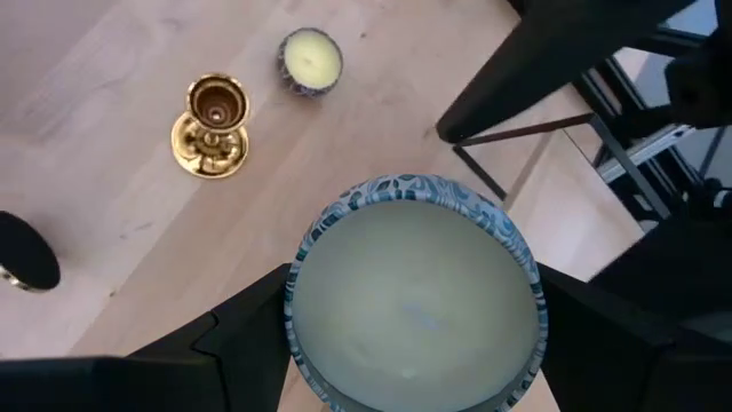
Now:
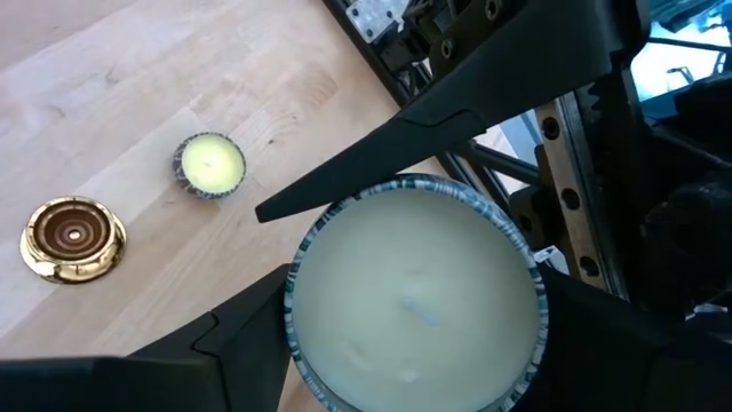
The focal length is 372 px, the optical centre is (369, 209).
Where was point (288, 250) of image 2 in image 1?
[389, 144]
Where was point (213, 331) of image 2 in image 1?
on the gripper
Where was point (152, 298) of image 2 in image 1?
[275, 189]
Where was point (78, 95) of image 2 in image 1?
[188, 5]
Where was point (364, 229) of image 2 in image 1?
moved
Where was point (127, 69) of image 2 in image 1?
out of view
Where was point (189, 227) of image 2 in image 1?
[297, 125]
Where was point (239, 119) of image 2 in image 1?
[331, 13]
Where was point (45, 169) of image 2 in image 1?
[175, 78]
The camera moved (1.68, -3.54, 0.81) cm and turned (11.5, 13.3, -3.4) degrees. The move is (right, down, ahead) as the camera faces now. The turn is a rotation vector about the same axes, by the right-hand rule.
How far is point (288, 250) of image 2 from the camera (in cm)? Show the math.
Same point in image 1: (389, 144)
Lens distortion: small
With the camera's turn undone = (389, 144) rotated by (-11.5, -13.3, 3.4) degrees = (304, 218)
Disparity in y = 218 - 250 = -32 px
Pixels from centre = 218 - 209 = 9 px
Depth = (focal length * move down - pixels from centre * move ahead) / disparity = (372 * (-3.54) - 9 * 0.81) / (-32) = (-1316.88 - 7.29) / (-32) = -1324.17 / (-32) = 41.4 cm
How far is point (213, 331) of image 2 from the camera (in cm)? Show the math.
Same point in image 1: it moves with the camera, so can't triangulate
Depth ≈ 6.6 cm
